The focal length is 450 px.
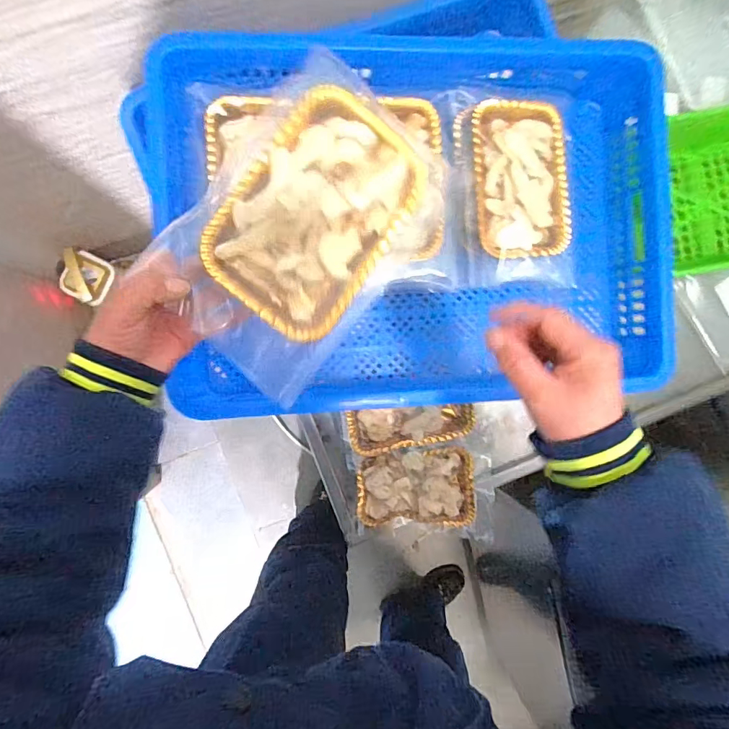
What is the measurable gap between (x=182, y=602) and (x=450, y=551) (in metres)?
0.713

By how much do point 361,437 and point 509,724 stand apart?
3.182 ft

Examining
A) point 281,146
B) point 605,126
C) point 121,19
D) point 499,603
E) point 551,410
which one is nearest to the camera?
point 551,410

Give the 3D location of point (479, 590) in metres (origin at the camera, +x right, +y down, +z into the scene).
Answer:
(0.307, 0.604, 1.198)

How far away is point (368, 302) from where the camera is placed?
587 mm

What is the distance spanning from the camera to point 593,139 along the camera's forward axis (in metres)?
0.571

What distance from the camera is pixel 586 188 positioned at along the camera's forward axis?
0.596 meters

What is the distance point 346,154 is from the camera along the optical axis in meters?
0.363

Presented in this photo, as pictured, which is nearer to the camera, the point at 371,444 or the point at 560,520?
the point at 560,520

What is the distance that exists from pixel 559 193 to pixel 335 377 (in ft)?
1.208

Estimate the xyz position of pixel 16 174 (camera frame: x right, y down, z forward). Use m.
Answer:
(-0.616, -0.336, 0.793)

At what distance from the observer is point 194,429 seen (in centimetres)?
115.2

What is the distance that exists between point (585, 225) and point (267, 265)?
0.467 m

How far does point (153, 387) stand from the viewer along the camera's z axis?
367 mm

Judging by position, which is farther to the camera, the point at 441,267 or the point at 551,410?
the point at 441,267

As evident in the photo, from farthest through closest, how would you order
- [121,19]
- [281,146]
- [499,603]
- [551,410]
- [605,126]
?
[499,603]
[605,126]
[121,19]
[281,146]
[551,410]

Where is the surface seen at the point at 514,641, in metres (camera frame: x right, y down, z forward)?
(0.381, 0.703, 1.140)

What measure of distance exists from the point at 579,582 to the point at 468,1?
2.167ft

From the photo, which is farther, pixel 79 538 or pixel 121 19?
pixel 121 19

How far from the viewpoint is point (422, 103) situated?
533 mm

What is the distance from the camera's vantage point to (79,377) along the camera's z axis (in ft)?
1.061

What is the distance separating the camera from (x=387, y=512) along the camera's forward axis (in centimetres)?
68.4

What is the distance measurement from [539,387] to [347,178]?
0.225 m
